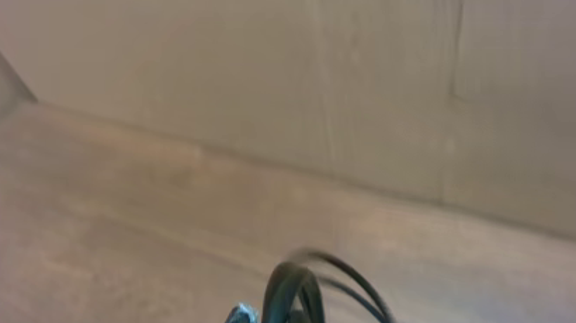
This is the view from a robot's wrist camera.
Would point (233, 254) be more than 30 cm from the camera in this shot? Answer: Yes.
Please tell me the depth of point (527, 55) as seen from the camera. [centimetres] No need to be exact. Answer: ~39 cm.
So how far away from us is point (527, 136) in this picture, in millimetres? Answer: ~449 mm.
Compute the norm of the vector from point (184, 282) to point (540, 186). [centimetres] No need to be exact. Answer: ~44 cm.
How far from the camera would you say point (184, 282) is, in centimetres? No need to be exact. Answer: ~59 cm.
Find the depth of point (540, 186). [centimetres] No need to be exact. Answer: ~49 cm.
